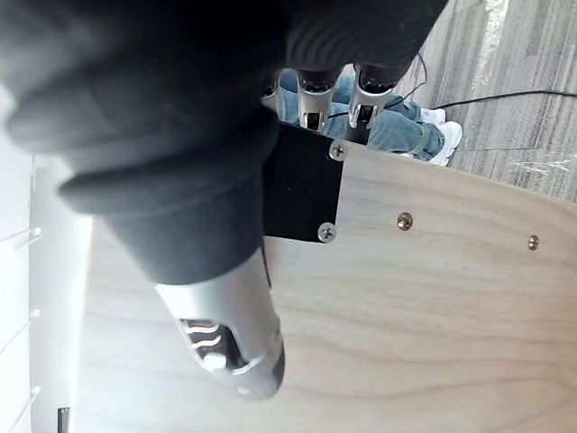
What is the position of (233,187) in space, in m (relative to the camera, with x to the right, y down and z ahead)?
(-0.010, -0.009, 0.061)

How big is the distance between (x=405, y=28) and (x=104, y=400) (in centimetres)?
15.0

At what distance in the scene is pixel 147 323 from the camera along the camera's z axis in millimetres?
94

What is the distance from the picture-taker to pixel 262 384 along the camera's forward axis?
8.7cm

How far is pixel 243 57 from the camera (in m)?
0.054

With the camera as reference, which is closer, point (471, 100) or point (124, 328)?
point (124, 328)

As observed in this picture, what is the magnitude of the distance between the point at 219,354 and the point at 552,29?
1.123 meters

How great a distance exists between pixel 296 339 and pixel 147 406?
0.189 ft

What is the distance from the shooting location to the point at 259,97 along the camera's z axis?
0.198 ft

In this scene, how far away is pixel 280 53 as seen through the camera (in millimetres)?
64

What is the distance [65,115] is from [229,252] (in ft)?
0.135

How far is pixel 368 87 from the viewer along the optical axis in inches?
5.43

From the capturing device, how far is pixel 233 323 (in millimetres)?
75

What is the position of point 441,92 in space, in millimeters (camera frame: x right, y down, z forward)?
(604, -502, 1022)

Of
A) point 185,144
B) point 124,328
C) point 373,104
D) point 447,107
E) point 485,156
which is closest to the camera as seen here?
point 185,144

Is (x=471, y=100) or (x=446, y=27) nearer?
(x=471, y=100)

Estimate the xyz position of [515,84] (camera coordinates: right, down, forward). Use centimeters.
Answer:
(68.3, -41.3, 78.2)

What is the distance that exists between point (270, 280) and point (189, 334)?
0.031 m

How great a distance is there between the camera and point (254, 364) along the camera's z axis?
80 mm

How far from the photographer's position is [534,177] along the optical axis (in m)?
0.717

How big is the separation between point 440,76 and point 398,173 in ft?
3.932

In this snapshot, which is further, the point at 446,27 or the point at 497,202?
the point at 446,27

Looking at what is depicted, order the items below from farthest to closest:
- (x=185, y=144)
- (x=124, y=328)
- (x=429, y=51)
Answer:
(x=429, y=51) > (x=124, y=328) > (x=185, y=144)
